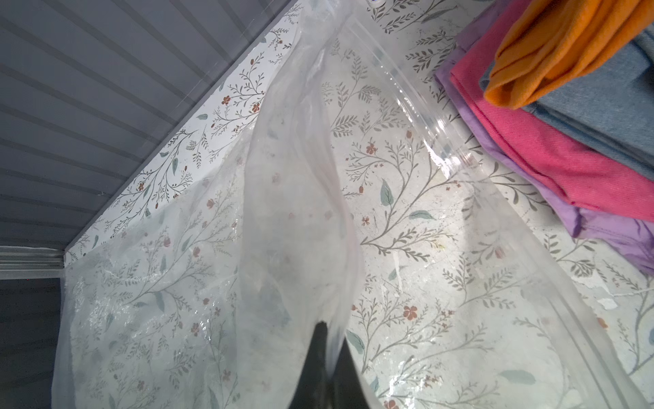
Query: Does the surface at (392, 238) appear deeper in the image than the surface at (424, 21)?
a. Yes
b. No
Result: b
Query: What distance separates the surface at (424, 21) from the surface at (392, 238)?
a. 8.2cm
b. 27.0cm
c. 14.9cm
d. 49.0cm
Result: b
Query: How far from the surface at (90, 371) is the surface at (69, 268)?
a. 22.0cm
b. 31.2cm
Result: a
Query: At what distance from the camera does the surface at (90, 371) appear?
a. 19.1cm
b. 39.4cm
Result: b
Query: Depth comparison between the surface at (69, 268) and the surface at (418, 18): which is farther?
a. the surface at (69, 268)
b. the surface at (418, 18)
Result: a
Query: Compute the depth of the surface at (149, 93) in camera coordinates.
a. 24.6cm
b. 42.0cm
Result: b
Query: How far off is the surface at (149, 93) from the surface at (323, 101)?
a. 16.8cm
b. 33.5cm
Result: b
